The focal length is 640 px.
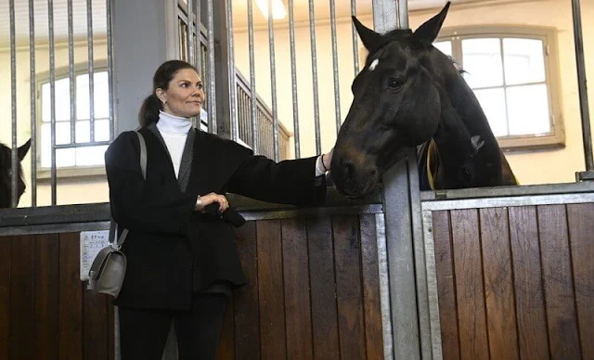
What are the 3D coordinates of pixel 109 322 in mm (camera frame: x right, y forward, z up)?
(-650, 2223, -493)

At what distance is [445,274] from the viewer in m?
2.03

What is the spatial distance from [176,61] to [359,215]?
77 cm

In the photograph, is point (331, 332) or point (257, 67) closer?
point (331, 332)

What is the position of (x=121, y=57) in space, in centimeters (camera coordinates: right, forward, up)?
(-67, 246, 47)

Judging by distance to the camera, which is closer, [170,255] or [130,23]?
[170,255]

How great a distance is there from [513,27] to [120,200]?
5.27m

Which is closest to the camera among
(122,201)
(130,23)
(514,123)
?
(122,201)

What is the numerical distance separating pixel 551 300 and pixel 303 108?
4493mm

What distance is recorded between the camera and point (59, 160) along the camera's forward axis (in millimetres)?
6531

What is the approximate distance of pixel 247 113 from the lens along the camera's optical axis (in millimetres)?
3869

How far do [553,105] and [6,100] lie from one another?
561 centimetres

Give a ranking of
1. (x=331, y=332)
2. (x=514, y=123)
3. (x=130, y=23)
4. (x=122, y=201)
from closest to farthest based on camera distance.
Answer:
1. (x=122, y=201)
2. (x=331, y=332)
3. (x=130, y=23)
4. (x=514, y=123)

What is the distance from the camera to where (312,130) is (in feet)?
20.6

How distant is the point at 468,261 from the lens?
203cm

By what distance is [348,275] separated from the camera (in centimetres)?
210

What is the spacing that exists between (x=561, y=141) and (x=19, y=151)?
179 inches

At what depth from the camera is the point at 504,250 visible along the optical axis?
79.2 inches

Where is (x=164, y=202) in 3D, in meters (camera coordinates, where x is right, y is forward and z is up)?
(-0.36, 1.75, -0.06)

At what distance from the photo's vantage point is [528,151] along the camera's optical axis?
5.84 m

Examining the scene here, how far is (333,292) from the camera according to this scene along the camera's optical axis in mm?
2100

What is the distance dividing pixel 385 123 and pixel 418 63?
0.75ft

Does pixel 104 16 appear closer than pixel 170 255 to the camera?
No
